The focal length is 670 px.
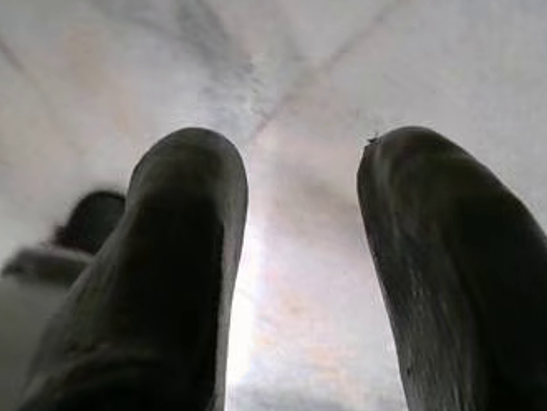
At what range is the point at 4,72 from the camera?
1.973 ft

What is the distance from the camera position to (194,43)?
631mm

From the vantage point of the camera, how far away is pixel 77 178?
62.3 cm

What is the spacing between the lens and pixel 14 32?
23.58 inches

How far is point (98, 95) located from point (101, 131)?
0.03 metres

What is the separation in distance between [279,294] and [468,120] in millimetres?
265

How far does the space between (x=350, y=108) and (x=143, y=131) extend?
8.03 inches

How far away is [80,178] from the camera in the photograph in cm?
62.4

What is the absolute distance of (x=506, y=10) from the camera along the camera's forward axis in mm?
686

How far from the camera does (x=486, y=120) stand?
0.70 metres

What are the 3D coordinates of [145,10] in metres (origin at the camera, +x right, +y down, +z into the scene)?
(-0.118, -0.178, 0.618)

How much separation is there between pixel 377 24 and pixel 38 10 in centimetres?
31.7

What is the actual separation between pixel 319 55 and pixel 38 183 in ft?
0.96

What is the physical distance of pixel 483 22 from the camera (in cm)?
68.3

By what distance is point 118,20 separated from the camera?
61.5cm

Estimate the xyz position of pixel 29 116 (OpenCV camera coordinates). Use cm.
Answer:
(-22.3, -8.0, 60.9)

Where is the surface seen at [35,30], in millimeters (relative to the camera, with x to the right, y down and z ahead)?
(-213, -156, 602)

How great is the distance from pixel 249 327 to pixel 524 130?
1.165 ft
